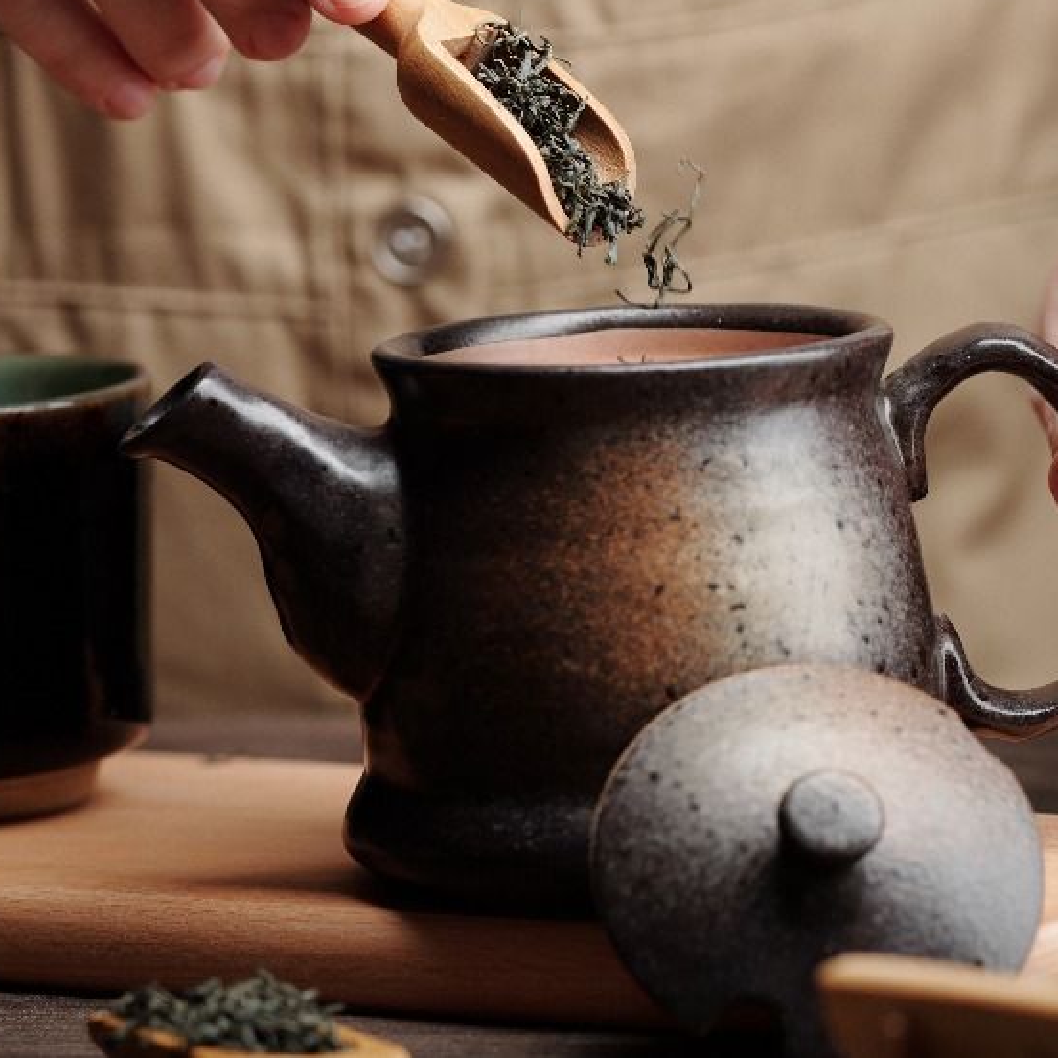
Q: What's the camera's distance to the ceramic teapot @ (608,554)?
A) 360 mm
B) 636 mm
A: B
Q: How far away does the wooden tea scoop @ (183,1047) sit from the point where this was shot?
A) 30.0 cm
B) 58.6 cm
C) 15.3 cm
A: B
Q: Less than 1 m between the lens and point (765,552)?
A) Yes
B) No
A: A
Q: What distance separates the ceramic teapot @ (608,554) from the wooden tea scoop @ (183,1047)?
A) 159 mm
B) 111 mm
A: B
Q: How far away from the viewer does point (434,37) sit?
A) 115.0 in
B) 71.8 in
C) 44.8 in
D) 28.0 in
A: D
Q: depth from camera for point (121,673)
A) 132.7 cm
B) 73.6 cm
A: B
